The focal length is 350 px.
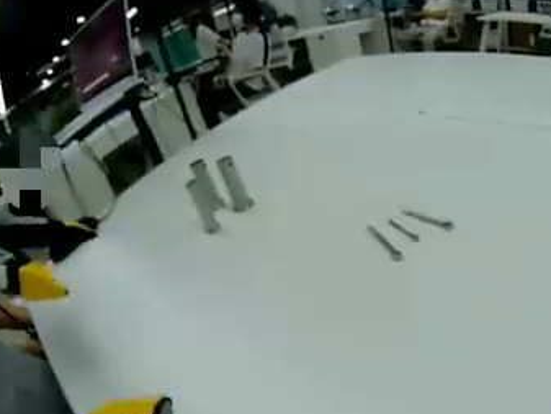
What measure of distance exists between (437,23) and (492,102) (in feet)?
13.408

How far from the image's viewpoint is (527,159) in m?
0.307

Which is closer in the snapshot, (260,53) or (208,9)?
(260,53)

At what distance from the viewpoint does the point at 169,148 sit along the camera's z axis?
214.0 cm

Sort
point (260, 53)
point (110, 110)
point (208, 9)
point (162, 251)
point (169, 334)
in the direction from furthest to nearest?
point (208, 9) → point (260, 53) → point (110, 110) → point (162, 251) → point (169, 334)

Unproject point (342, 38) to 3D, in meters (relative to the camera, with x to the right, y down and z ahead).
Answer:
(0.594, -1.746, 3.229)

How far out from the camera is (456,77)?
25.21 inches

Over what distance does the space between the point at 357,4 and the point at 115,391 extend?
4.872 meters

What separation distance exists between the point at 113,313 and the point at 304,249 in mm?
213

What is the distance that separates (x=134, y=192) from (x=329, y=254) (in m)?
0.461

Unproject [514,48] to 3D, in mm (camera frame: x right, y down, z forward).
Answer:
(3080, -2351, 3592)

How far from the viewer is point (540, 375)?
0.131m

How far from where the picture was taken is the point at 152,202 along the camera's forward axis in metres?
0.537

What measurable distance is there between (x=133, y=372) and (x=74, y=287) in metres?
0.226

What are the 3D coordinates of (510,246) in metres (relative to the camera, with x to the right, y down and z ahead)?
(0.177, 0.027, 0.218)

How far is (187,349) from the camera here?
249mm

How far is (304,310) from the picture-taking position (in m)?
0.242

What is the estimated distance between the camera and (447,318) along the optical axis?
0.191 m

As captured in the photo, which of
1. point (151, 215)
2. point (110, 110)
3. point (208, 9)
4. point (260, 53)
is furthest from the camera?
point (208, 9)

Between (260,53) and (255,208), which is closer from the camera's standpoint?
(255,208)

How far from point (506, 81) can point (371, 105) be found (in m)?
0.297

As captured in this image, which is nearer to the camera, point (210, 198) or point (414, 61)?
point (210, 198)

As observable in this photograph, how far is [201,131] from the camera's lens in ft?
7.556
